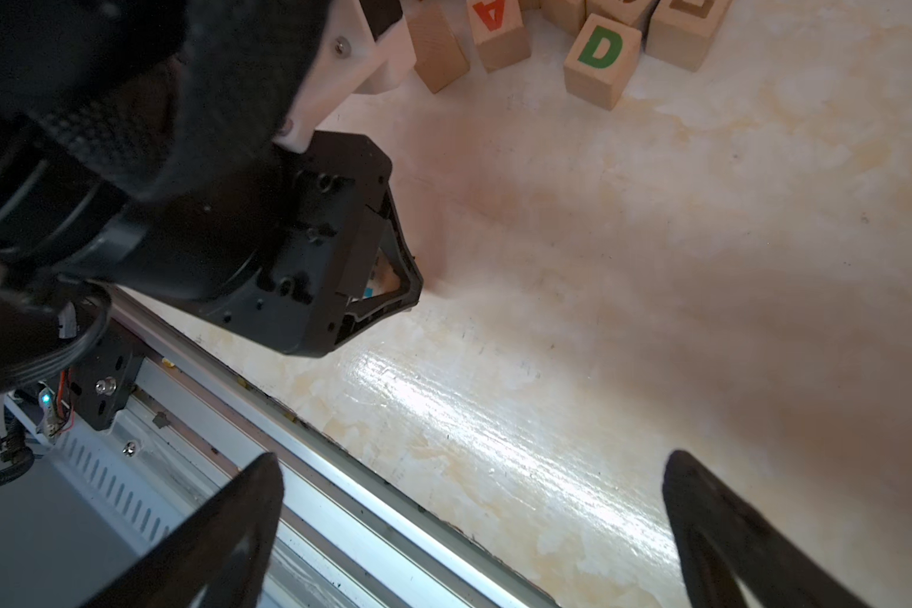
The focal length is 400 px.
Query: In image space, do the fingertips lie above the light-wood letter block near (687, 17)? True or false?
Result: False.
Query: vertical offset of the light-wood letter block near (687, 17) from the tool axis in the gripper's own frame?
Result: The gripper should go 99 mm up.
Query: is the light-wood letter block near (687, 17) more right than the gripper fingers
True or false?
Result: True
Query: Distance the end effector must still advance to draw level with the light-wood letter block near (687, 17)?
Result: 159 mm along the approach axis.
